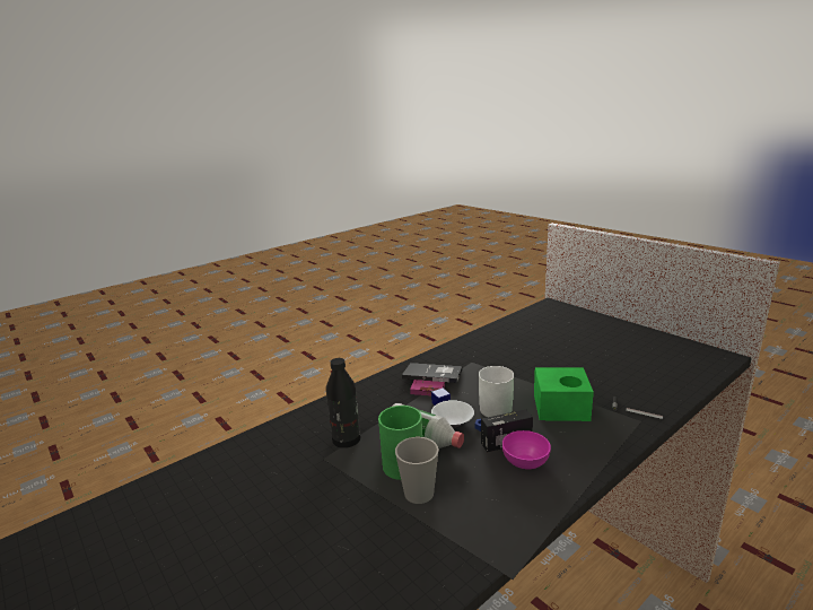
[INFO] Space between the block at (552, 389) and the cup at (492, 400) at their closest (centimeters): 5.4
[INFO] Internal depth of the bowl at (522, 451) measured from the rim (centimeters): 3.9
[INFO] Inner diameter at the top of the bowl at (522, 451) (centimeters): 8.6
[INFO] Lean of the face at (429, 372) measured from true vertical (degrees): 82
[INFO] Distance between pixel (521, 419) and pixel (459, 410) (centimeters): 16.8
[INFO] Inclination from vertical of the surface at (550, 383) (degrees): 90
